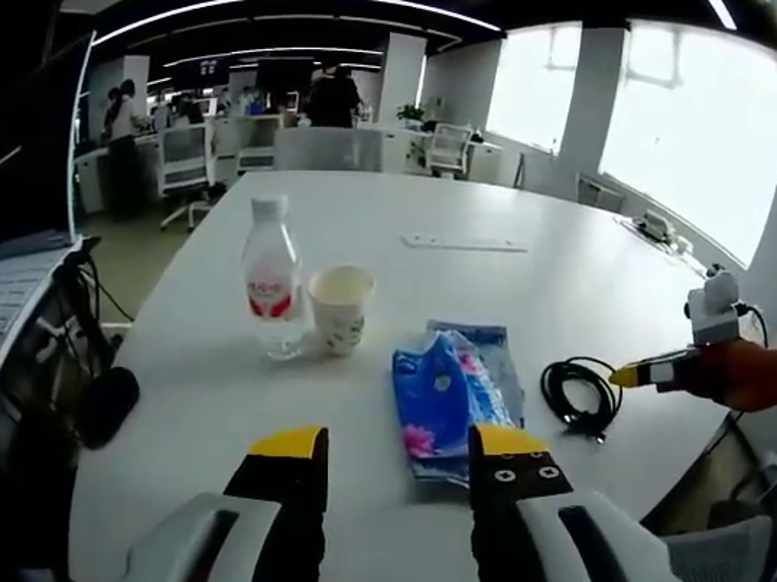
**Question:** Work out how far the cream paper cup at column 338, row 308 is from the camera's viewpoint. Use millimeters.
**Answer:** 280

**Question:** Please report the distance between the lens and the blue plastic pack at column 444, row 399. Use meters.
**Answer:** 0.270

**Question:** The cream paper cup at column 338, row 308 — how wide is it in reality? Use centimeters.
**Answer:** 5.1

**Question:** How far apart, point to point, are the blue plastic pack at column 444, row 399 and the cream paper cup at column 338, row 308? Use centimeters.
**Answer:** 12.9

